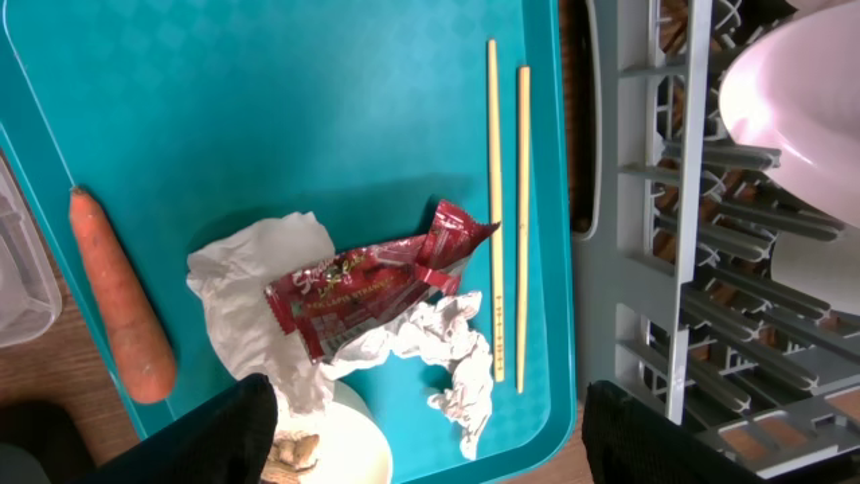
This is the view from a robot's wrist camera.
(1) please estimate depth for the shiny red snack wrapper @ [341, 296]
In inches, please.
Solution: 10.0 in.
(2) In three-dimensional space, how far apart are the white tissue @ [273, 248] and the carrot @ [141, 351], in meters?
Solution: 0.094 m.
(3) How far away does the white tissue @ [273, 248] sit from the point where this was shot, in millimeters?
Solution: 257 mm.
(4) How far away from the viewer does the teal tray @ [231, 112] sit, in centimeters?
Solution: 24.4 cm.
